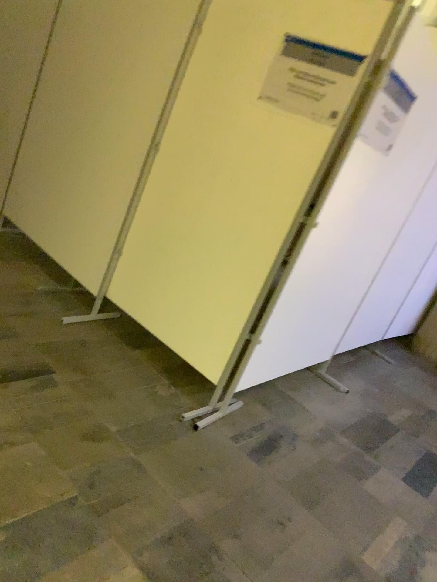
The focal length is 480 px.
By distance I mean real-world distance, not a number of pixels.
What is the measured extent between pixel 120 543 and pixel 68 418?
586 millimetres

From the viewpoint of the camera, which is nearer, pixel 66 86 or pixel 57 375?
pixel 57 375

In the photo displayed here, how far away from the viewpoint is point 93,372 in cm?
230

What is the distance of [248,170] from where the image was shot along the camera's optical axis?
2240mm

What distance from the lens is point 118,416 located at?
207cm

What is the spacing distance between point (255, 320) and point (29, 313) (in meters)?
1.21

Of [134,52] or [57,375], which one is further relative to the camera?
[134,52]

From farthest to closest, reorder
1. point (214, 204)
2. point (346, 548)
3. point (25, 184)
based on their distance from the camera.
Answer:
point (25, 184) → point (214, 204) → point (346, 548)

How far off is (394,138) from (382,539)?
178 cm

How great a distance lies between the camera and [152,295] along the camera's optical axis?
8.54 ft

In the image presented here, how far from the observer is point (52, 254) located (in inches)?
121

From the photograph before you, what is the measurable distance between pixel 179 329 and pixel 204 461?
71cm

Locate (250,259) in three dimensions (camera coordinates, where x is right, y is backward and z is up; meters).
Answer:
(0.15, -2.24, 0.12)

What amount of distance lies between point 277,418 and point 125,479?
3.50 feet

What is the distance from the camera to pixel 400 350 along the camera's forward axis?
4758 millimetres

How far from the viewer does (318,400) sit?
118 inches

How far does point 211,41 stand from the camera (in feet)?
7.68

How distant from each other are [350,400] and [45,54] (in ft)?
9.85

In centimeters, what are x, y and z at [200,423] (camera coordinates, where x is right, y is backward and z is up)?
(-8, -226, -65)

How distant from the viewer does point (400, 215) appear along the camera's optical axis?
296cm

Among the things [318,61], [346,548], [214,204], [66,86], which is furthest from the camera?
[66,86]

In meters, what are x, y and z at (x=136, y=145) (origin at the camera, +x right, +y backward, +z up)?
(-0.43, -2.57, 0.74)

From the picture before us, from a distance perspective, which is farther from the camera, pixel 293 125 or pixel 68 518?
pixel 293 125
